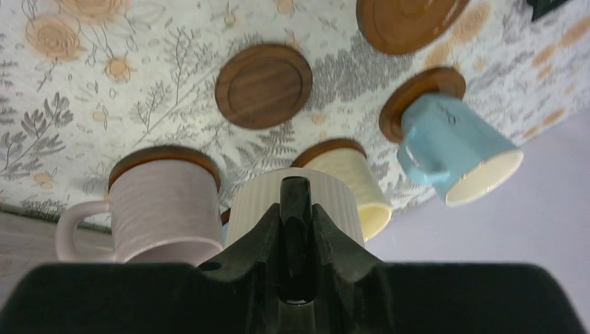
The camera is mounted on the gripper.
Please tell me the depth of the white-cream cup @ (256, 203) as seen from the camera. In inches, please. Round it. ~7 inches
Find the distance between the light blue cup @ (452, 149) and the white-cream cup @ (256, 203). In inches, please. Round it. ~8 inches
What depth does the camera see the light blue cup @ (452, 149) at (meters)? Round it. ~0.29 meters
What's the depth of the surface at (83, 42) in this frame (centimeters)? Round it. ~20 centimeters
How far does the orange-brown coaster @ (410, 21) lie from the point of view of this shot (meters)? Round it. ~0.26 meters
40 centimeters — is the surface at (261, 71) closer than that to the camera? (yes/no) Yes
